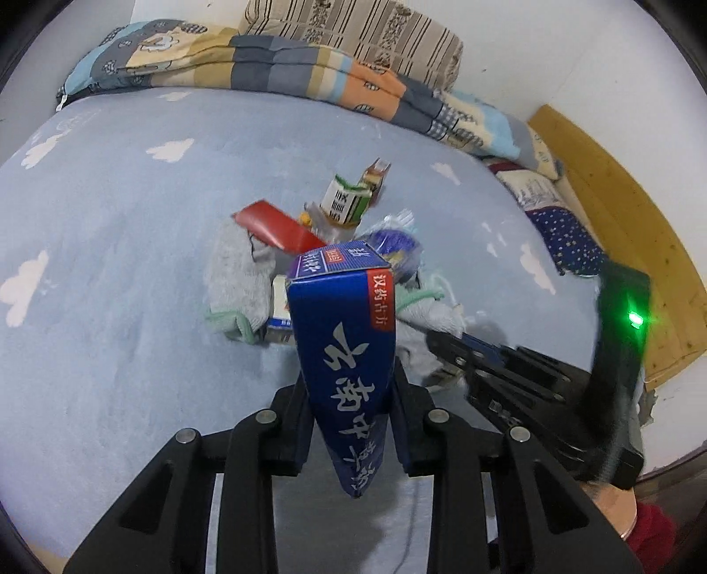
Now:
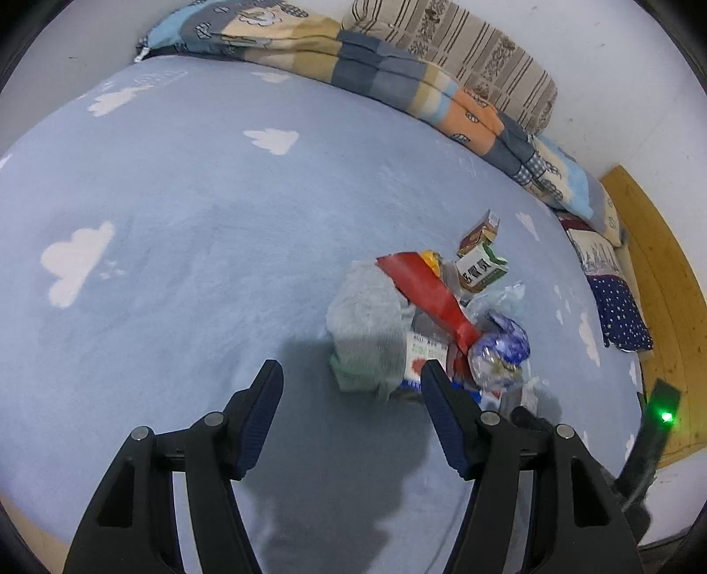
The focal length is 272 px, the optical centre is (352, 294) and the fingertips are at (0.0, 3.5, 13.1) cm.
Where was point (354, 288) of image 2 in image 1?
[216, 245]
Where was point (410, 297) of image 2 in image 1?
[264, 241]
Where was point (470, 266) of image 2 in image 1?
[332, 202]
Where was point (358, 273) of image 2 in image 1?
[220, 231]
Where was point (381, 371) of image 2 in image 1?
[244, 310]
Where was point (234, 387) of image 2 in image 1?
[137, 352]
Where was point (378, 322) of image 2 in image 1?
[235, 268]
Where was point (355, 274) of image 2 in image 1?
[218, 233]
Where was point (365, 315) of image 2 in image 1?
[225, 265]
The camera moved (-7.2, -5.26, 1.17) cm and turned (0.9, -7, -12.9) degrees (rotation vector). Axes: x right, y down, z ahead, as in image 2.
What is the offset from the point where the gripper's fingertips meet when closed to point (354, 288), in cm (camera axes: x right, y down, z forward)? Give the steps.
In image 1: (216, 245)
Lens distortion: too large to triangulate
Estimated depth ≈ 19.1 cm
Right of the camera = (x - centre x) * depth / focal length = (354 - 352) * 19.1 / 272 = 0.1 cm
Down from the camera = (y - centre y) * depth / focal length = (288 - 294) * 19.1 / 272 = -0.4 cm
Offset = (right, down, depth) - fingertips = (0.1, -0.4, 19.1) - (0.0, 3.5, 13.1) = (0.1, -3.9, 6.0) cm
Between the fingers? no
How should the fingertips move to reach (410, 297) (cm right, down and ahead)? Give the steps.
In image 1: (264, 241)
Lens distortion: small
Without the rotation = (264, 241) rotated by (-0.9, 7, 12.9) degrees = (312, 233)
Parallax in x = 312 - 410 = -98 px
Pixels from centre = 312 - 352 = -40 px
Depth = (focal length * move right - pixels from centre * move ahead) / parallax = (272 * (-7.2) - (-40) * 1.17) / (-98) = (-1958.4 - (-46.8)) / (-98) = -1911.6 / (-98) = 19.5 cm
Right of the camera = (x - centre x) * depth / focal length = (410 - 352) * 19.5 / 272 = 4.2 cm
Down from the camera = (y - centre y) * depth / focal length = (297 - 294) * 19.5 / 272 = 0.2 cm
Offset = (right, down, depth) - fingertips = (4.2, 0.2, 19.5) - (0.0, 3.5, 13.1) = (4.2, -3.3, 6.4) cm
Between the fingers? no
